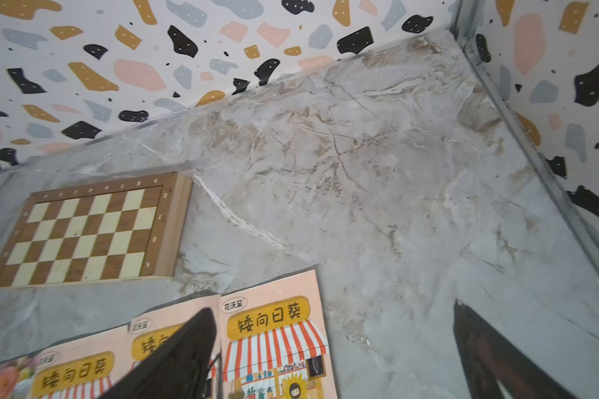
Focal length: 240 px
How far must the end effector move forward until its tips are level with the chessboard at (104, 230) (inches)? Roughly is fine. 7 in
Which way to the chessboard at (104, 230) from the tool tip, left or right? Left
